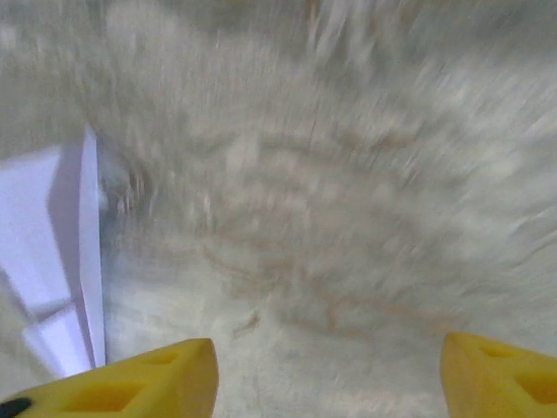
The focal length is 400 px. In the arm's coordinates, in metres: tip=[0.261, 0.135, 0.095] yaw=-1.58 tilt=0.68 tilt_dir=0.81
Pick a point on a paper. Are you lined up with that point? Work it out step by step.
Paper: pixel (55, 235)
Where the gripper would land if lowered vertically: (430, 288)
Offset right in the picture ≈ -0.247 m
Offset up in the picture ≈ 0.019 m
Picture right, in the arm's axes = (cos(yaw), sin(yaw)) = (cos(-1.58), sin(-1.58)) = (-0.009, -1.000)
Picture up, in the arm's axes = (-sin(yaw), cos(yaw)) = (1.000, -0.009)
Move = offset right · picture right + offset up · picture up = -0.247 · (-0.009, -1.000) + 0.019 · (1.000, -0.009) = (0.021, 0.247) m
Target = tip + move = (0.261, 0.135) + (0.021, 0.247) = (0.282, 0.382) m
Length of the move = √(0.021² + 0.247²) = 0.248 m
Lined up (within 0.02 m)? 0.248 ≥ 0.02, so no
